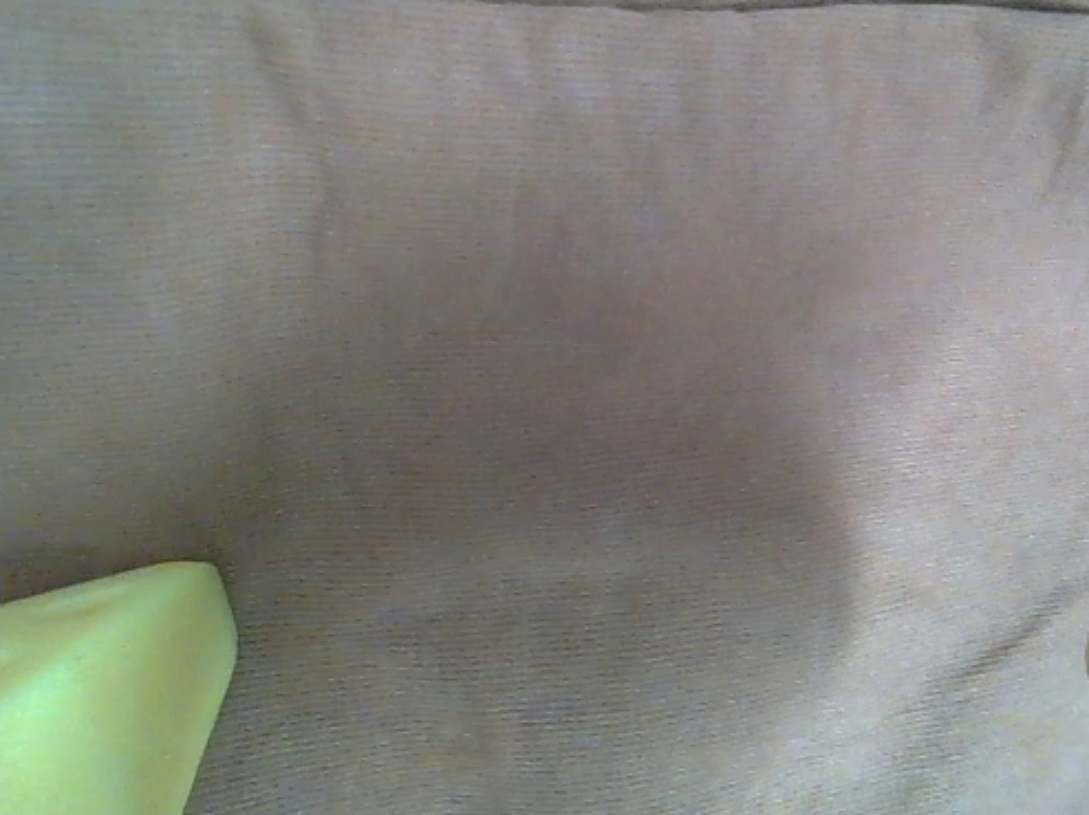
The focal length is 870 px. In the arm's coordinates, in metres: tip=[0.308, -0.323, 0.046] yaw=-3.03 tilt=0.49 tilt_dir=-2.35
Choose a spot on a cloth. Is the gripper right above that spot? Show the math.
Cloth: pixel (664, 366)
Where the gripper would land: (596, 533)
Offset right in the image ≈ 0.012 m
Offset up in the image ≈ 0.020 m
Image right, in the arm's axes = (cos(yaw), sin(yaw)) = (cos(-3.03), sin(-3.03)) = (-0.994, -0.111)
Image up, in the arm's axes = (-sin(yaw), cos(yaw)) = (0.111, -0.994)
Move = offset right * image right + offset up * image up = 0.012 * (-0.994, -0.111) + 0.020 * (0.111, -0.994) = (-0.010, -0.021) m
Goal = tip + move = (0.308, -0.323) + (-0.010, -0.021) = (0.298, -0.344) m
Distance to move = sqrt((-0.010)^2 + (-0.021)^2) = 0.023 m
Lined up (within 0.02 m)? 0.023 >= 0.02, so no
